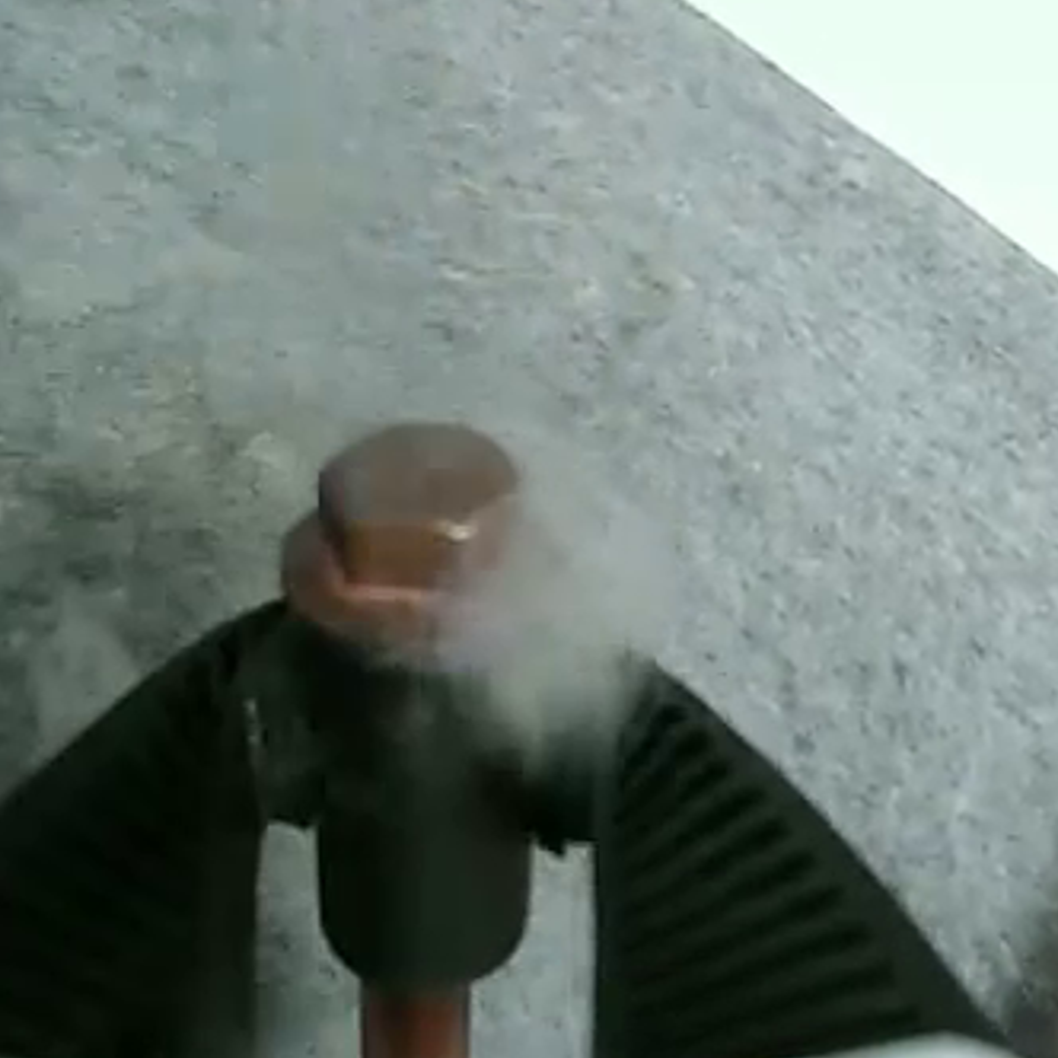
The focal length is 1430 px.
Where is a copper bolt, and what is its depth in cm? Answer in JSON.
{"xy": [412, 517], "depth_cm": 11.1}
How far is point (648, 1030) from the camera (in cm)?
8.4
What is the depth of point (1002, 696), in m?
0.302
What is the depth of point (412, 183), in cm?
33.9
